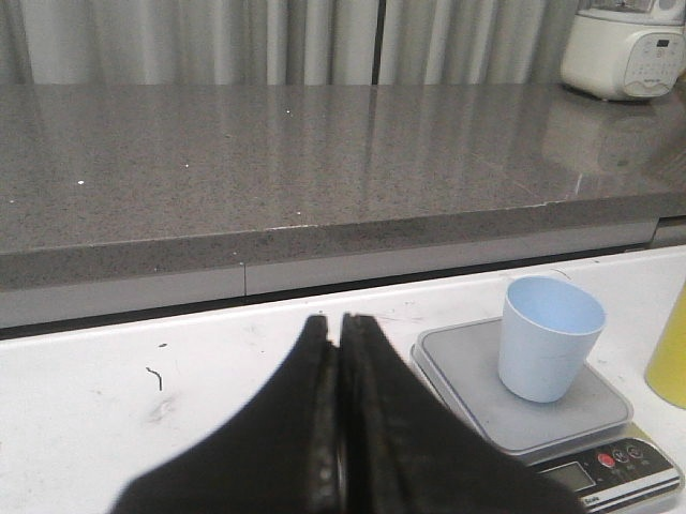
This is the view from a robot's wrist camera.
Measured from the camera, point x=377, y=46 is 117.5 cm away.
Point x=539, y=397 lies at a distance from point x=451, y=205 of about 26.7 cm.
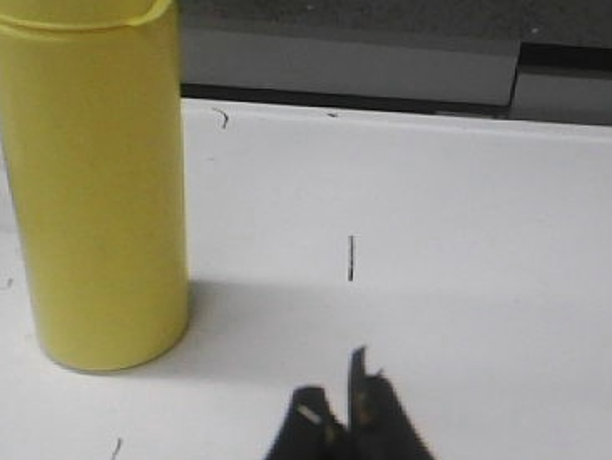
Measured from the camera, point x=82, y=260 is 29.7 cm away.
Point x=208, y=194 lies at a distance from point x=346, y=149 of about 9.6 cm.
